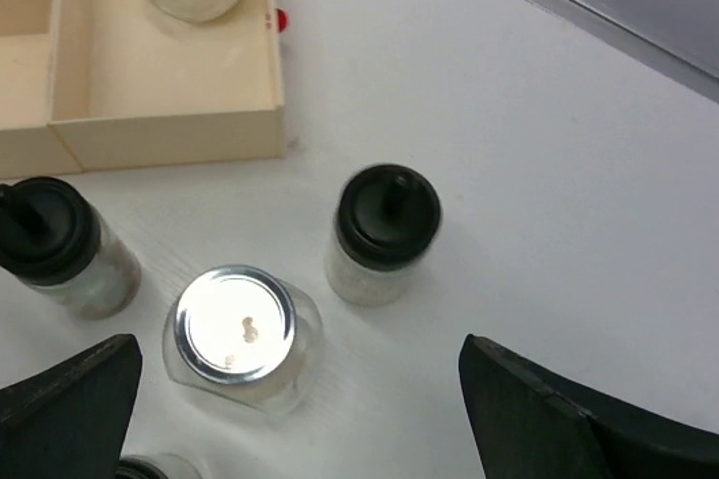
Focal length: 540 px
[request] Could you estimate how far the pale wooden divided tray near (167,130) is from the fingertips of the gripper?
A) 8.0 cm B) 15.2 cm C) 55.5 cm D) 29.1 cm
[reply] D) 29.1 cm
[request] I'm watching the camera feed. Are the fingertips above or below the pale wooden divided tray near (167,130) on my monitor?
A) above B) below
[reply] B) below
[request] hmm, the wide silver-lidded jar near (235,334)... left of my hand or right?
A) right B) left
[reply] B) left
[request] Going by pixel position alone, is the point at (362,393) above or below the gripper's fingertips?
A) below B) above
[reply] A) below
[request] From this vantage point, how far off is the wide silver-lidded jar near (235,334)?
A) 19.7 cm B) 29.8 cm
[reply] B) 29.8 cm
